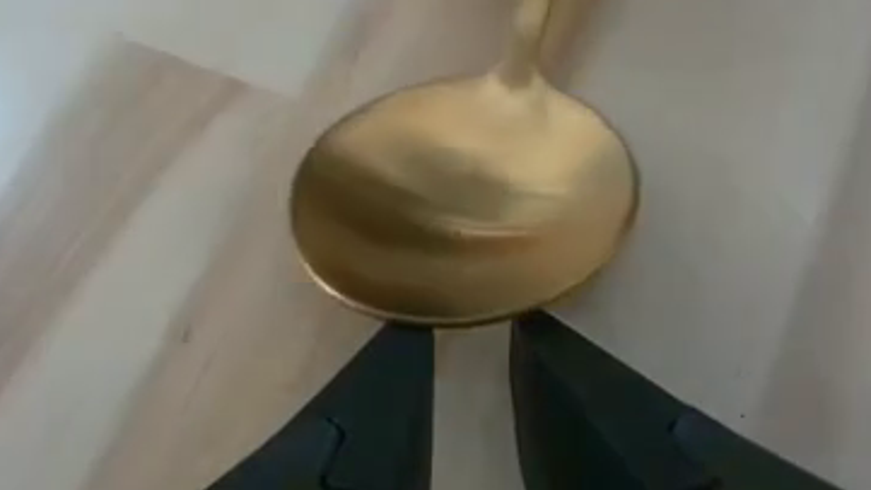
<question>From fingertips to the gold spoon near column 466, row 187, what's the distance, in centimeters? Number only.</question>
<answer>2.5</answer>
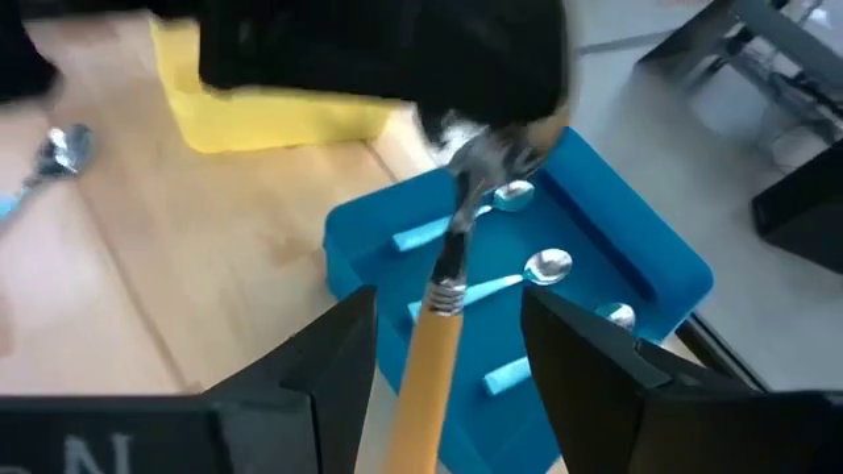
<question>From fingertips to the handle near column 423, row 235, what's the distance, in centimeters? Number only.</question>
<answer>23.3</answer>
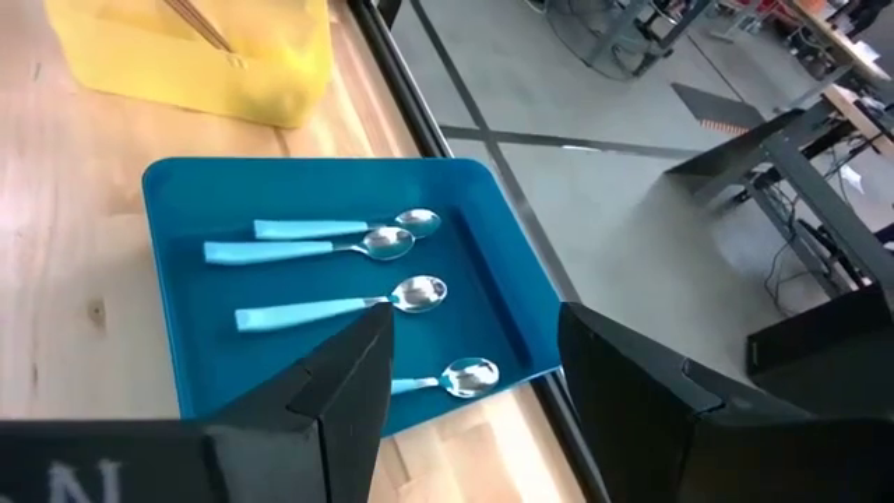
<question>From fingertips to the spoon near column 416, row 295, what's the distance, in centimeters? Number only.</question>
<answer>24.6</answer>
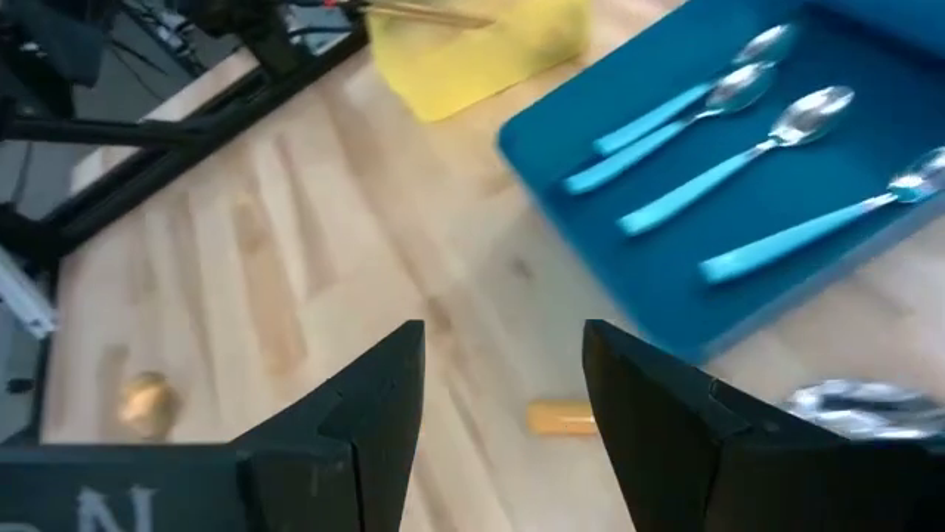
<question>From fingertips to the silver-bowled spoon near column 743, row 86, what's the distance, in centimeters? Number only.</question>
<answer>30.8</answer>
